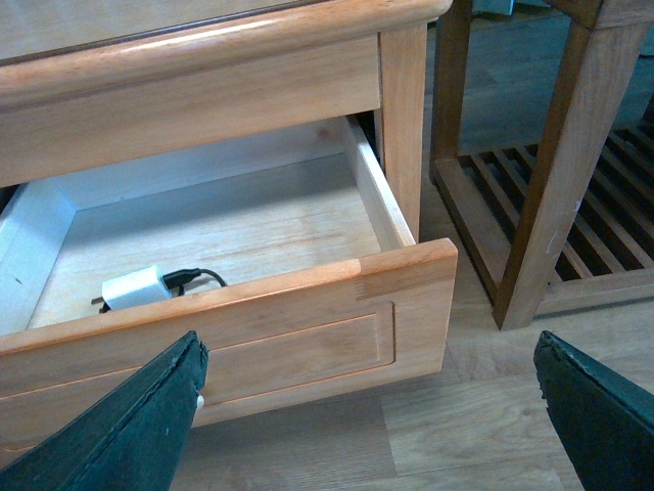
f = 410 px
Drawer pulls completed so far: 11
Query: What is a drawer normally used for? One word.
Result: Storage
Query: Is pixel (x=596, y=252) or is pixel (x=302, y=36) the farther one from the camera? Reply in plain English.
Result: Pixel (x=596, y=252) lies farther out.
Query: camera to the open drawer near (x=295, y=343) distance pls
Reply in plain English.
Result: Around 0.262 metres.
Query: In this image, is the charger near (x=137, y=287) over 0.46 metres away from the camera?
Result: No
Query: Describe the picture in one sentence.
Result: An open wooden drawer holds a small white object with a black cable, with a slatted wooden shelf to the right and dark gripper fingers in the foreground.
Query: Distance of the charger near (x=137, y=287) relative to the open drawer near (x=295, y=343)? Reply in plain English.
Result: Somewhere around 0.170 metres.
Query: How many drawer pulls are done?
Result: 11 drawer pulls
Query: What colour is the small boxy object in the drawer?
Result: White
